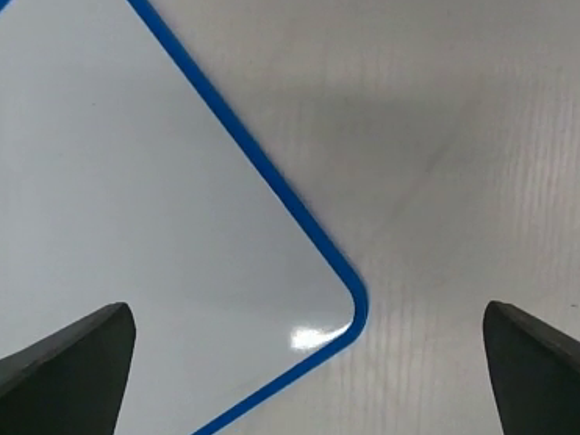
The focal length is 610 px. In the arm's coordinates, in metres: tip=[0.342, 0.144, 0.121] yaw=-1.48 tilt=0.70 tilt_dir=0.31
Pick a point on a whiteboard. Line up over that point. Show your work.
Whiteboard: pixel (64, 171)
Going straight down, the gripper lands at: (359, 236)
Offset right in the image: about -0.136 m
Offset up in the image: about 0.026 m
Image right, in the arm's axes = (cos(yaw), sin(yaw)) = (cos(-1.48), sin(-1.48)) = (0.091, -0.996)
Image up, in the arm's axes = (-sin(yaw), cos(yaw)) = (0.996, 0.091)
Move = offset right * image right + offset up * image up = -0.136 * (0.091, -0.996) + 0.026 * (0.996, 0.091) = (0.014, 0.138) m
Goal = tip + move = (0.342, 0.144) + (0.014, 0.138) = (0.356, 0.282) m
Length of the move = sqrt(0.014^2 + 0.138^2) = 0.139 m
Lined up before the move (within 0.02 m)? 0.139 >= 0.02, so no
